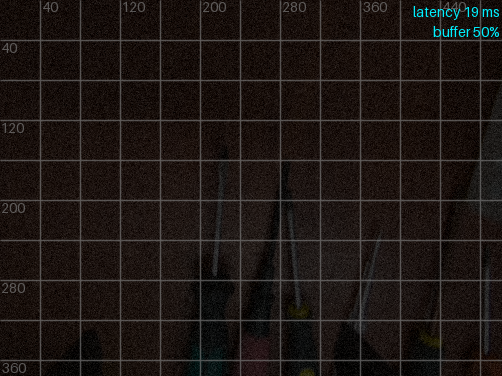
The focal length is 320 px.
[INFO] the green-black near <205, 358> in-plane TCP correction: 0.8 cm left, 10.8 cm down
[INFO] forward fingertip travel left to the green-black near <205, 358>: 6.6 cm
